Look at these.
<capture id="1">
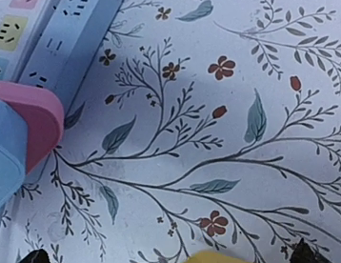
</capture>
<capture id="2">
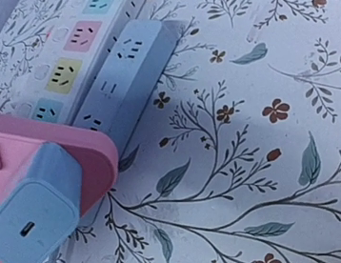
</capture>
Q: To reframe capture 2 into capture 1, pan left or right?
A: right
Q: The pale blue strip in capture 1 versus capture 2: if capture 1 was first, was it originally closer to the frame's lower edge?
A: no
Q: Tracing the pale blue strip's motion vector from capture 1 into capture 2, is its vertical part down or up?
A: down
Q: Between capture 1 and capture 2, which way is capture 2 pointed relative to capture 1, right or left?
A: left
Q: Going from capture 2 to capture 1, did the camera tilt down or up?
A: down
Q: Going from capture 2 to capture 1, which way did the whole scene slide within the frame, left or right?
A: left
